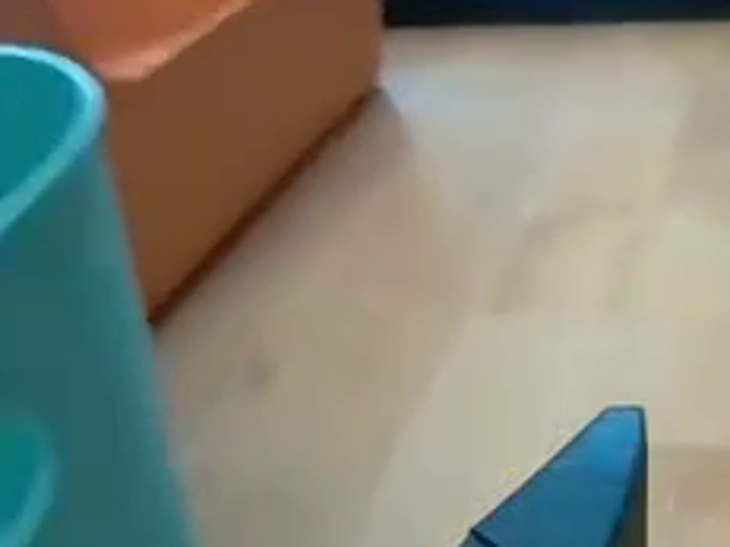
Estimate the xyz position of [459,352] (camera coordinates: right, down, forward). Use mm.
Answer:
(28, 22, 294)

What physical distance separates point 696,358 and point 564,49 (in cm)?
23.6

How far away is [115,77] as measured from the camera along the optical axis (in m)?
0.303

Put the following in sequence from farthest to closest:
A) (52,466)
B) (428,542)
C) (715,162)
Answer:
(715,162)
(428,542)
(52,466)

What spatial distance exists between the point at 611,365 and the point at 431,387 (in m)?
0.050

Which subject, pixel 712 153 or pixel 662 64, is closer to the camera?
pixel 712 153

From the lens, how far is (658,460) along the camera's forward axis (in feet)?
0.782

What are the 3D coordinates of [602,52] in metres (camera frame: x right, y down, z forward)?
(0.106, -0.100, 0.453)

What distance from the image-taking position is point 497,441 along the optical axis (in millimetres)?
259

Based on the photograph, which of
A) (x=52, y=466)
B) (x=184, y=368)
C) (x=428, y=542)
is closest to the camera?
(x=52, y=466)

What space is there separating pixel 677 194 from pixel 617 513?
0.916 ft

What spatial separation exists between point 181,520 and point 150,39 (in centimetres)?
36.6

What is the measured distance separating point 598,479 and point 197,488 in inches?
8.01

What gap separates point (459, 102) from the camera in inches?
17.22

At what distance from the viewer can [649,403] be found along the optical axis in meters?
0.256

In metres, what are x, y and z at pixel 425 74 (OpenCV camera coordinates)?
(0.029, -0.090, 0.471)

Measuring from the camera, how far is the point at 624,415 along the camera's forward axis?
97 millimetres

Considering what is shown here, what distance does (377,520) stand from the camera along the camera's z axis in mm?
248

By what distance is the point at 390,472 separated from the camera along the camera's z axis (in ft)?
0.856

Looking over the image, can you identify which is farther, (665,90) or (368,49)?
(368,49)

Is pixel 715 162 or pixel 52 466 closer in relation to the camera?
pixel 52 466

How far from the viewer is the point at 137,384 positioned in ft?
0.601
